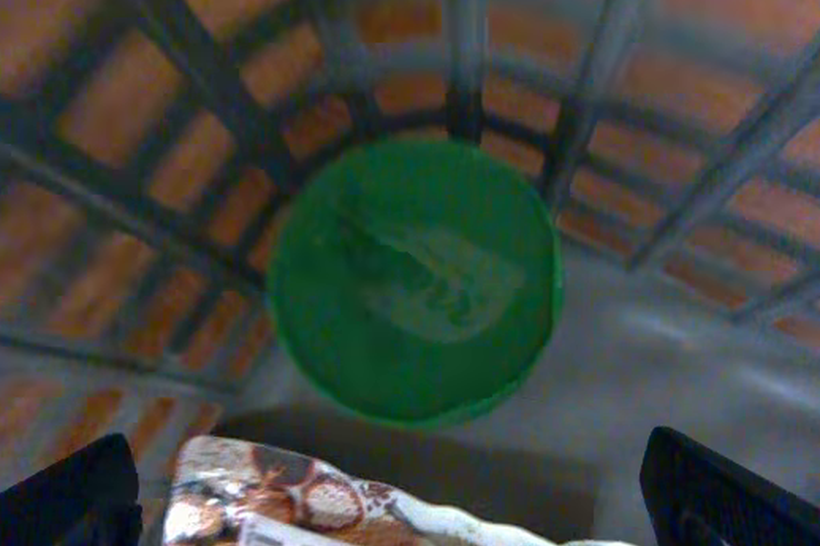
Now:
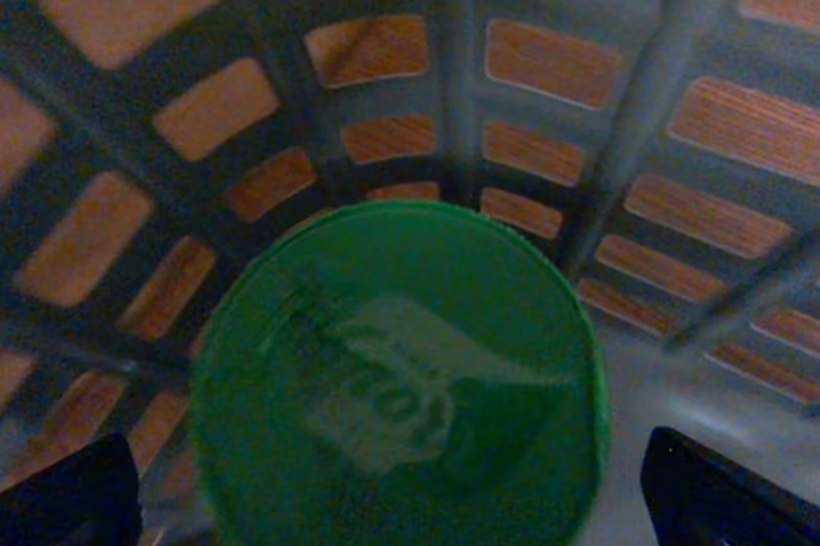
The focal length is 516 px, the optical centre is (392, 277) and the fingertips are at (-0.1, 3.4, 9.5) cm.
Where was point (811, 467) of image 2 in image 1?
[735, 361]
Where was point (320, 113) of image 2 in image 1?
[358, 65]
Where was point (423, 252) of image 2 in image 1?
[438, 174]
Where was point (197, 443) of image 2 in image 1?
[279, 309]
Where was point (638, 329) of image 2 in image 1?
[607, 255]
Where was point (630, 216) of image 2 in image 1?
[595, 154]
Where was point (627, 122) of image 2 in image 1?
[592, 73]
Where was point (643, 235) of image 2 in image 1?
[605, 171]
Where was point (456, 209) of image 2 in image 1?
[463, 144]
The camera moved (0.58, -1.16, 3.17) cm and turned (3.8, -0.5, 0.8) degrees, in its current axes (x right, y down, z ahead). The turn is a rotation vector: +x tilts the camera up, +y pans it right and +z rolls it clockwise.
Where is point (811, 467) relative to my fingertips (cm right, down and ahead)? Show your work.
In image 1: (735, 361)
Lens distortion: small
Without the rotation = (735, 361) rotated by (-3.8, 0.5, -0.8) degrees = (747, 392)
Shift in y = 392 − 467 = -75 px
Pixels from centre = 392 − 277 = 115 px
Depth = (focal length × move down − pixels from centre × move ahead) / shift = (516 × (-1.16) − 115 × 3.17) / (-75) = (-598.56 − 364.55) / (-75) = -963.11 / (-75) = 12.8 cm
Right of the camera = (x − centre x) × depth / focal length = (811 − 392) × 12.8 / 516 = 10.4 cm
Down from the camera = (y − centre y) × depth / focal length = (467 − 277) × 12.8 / 516 = 4.7 cm
Offset = (right, down, depth) − fingertips = (10.4, 4.7, 12.8) − (-0.1, 3.4, 9.5) = (10.5, 1.3, 3.3) cm
Between the fingers? no
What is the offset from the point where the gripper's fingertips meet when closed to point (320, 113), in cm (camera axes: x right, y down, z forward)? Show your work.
In image 1: (358, 65)
Lens distortion: small
Without the rotation = (358, 65) rotated by (-3.8, 0.5, -0.8) degrees = (361, 105)
Shift in x = 361 − 320 = 41 px
Pixels from centre = 361 − 392 = -31 px
Depth = (focal length × move right − pixels from centre × move ahead) / shift = (516 × 0.58 − (-31) × 3.17) / 41 = (299.28 − (-98.27)) / 41 = 397.55 / 41 = 9.7 cm
Right of the camera = (x − centre x) × depth / focal length = (320 − 392) × 9.7 / 516 = -1.4 cm
Down from the camera = (y − centre y) × depth / focal length = (113 − 277) × 9.7 / 516 = -3.1 cm
Offset = (right, down, depth) − fingertips = (-1.4, -3.1, 9.7) − (-0.1, 3.4, 9.5) = (-1.3, -6.5, 0.2) cm
Between the fingers? no
